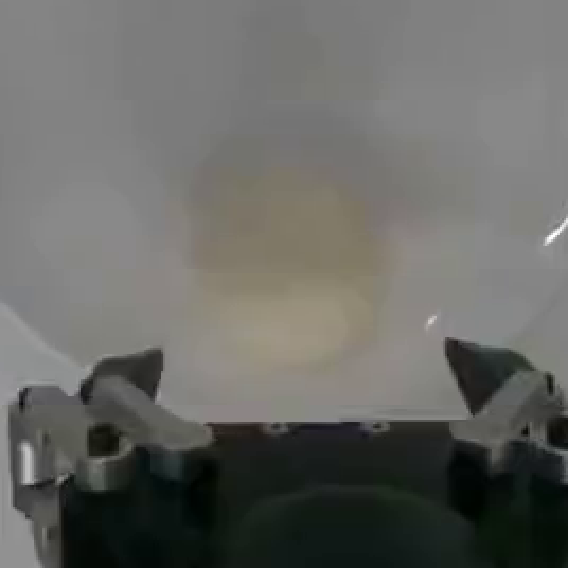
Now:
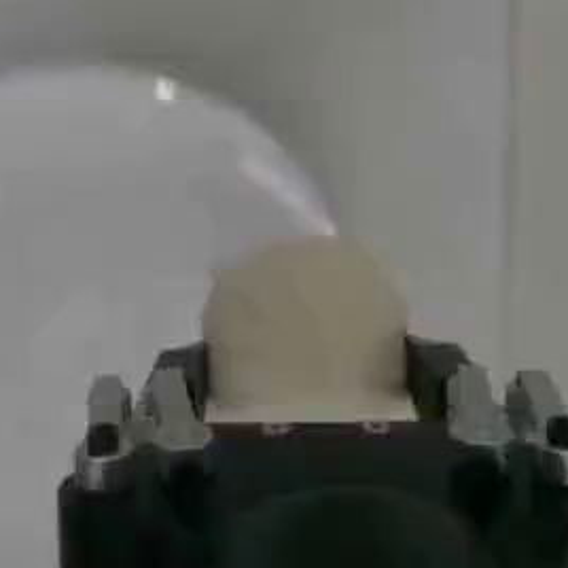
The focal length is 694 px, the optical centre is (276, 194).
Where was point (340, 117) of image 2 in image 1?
out of view
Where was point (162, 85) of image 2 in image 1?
out of view
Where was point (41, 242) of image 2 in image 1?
out of view
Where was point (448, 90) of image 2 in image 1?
out of view
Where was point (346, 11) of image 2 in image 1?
out of view
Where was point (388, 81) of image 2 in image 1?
out of view
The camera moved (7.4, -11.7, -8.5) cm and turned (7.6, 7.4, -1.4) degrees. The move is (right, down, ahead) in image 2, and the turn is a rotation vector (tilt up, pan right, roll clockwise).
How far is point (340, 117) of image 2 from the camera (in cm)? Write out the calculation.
Match in image 1: out of view, so can't triangulate
Estimated depth ~ 44.8 cm
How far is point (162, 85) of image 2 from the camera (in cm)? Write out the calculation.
Match in image 1: out of view, so can't triangulate
Estimated depth ~ 37.0 cm
